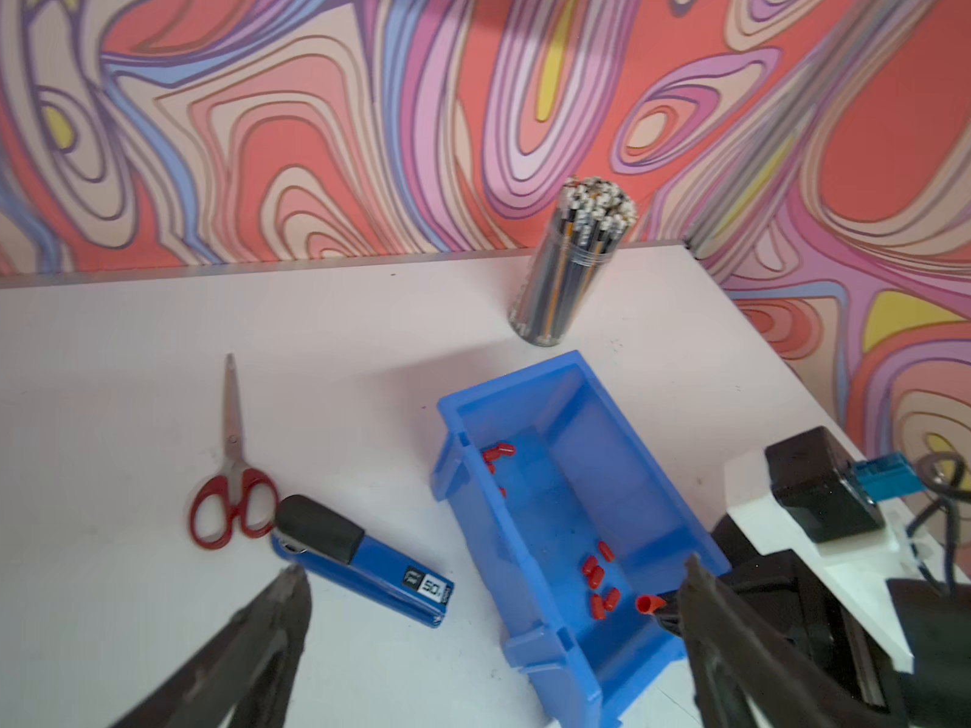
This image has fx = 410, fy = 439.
Query: Determine if the end effector, advanced 7 cm along its pointing direction, would still be short of the blue stapler at [318, 539]. Answer yes or no.
Result: yes
Query: How far must the jaws travel forward to reach the level of the blue bin at [590, 489]?
Result: 24.8 cm
Query: Checking alignment with the blue bin at [590, 489]: does the arm go left or right?
Result: right
Query: The blue stapler at [318, 539]: left or right of the hand?
Result: left
